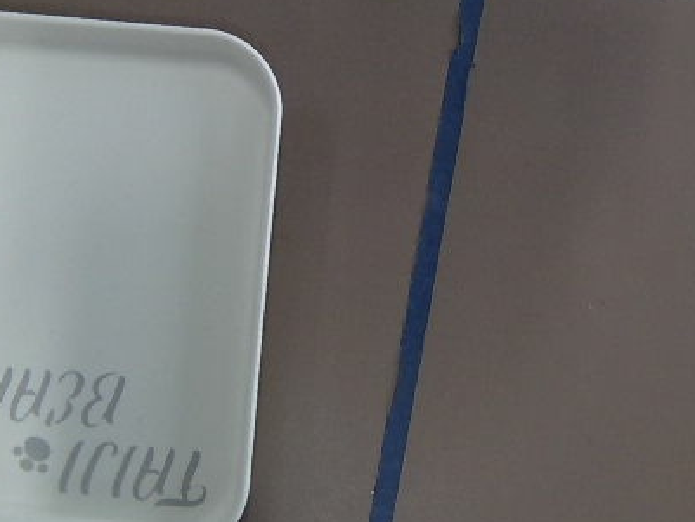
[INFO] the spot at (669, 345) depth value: 35.0 centimeters
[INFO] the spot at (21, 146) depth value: 34.9 centimeters
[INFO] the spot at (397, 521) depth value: 35.6 centimeters
